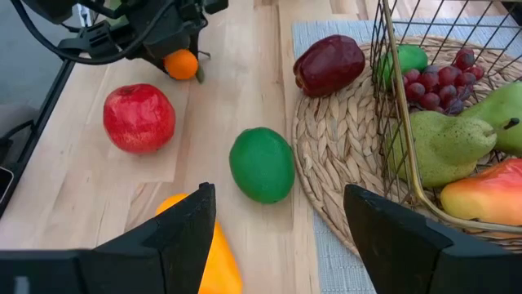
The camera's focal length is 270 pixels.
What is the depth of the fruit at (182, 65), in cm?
37.5
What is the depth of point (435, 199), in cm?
27.8
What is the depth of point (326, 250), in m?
0.270
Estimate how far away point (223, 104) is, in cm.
37.0
